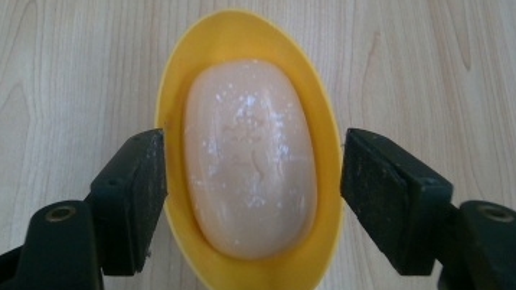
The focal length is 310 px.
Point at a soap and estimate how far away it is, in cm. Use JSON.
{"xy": [251, 157], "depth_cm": 12.9}
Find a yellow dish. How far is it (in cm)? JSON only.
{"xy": [250, 280], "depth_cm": 12.5}
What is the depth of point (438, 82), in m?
0.194
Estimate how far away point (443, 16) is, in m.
0.204
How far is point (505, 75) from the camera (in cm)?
19.7
